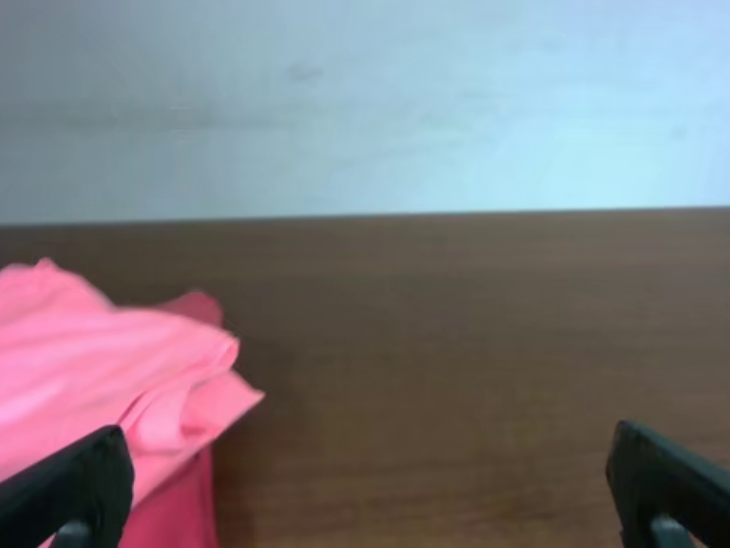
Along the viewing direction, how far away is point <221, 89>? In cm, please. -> 55.1cm, roughly.
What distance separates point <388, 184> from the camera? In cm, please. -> Roughly 61.0cm from the viewpoint.
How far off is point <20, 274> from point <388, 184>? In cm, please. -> Estimated: 39.6cm.
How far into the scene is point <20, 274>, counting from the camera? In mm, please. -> 330mm or so.
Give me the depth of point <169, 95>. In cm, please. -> Roughly 55.2cm.
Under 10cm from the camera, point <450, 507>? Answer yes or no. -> No.
